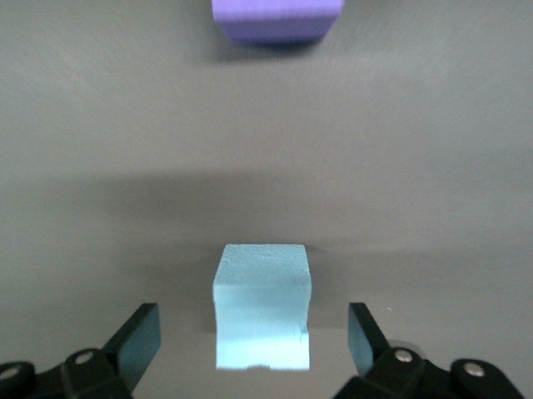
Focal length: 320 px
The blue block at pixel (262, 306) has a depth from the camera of 0.181 m.
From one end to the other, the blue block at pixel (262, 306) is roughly 0.078 m.
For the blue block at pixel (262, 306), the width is 0.053 m.
